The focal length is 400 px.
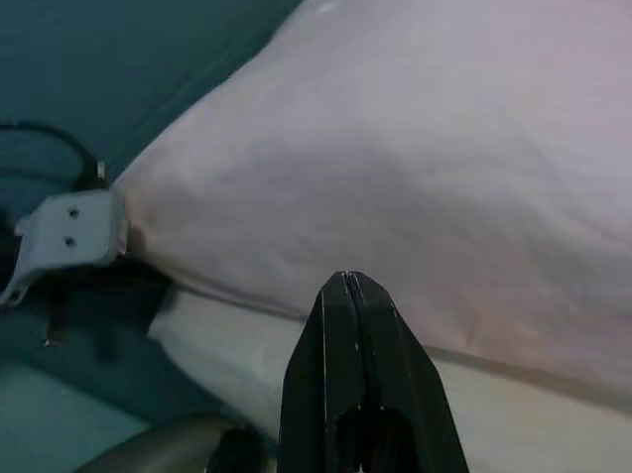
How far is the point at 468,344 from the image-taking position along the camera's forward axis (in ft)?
0.60

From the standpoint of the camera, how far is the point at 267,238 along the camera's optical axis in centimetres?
22.1

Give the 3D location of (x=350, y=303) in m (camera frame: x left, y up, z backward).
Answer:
(-0.007, -0.015, -0.087)

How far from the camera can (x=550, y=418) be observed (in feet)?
0.63

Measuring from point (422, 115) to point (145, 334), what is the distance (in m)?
0.34

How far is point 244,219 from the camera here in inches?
8.97

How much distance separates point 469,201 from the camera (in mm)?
154

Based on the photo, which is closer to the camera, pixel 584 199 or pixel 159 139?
pixel 584 199

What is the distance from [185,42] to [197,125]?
224 millimetres

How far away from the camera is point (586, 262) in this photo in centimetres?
14.3

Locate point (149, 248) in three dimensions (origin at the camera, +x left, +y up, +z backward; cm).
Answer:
(11.6, -0.8, -28.1)

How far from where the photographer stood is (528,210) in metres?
0.15

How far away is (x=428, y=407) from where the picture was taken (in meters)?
0.07

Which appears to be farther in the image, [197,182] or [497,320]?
[197,182]

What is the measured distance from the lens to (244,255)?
0.780 ft

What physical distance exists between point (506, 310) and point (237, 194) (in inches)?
5.80

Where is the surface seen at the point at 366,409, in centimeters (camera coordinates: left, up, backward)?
(-0.8, -2.9, -6.7)

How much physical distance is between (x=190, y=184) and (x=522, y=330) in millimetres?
196

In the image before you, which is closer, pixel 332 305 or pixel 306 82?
pixel 332 305

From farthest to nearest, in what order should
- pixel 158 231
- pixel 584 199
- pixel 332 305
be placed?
pixel 158 231 → pixel 584 199 → pixel 332 305

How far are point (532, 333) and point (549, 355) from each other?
0.049 feet

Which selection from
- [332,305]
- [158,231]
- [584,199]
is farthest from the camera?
[158,231]

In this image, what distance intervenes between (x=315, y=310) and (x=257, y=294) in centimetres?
15.9
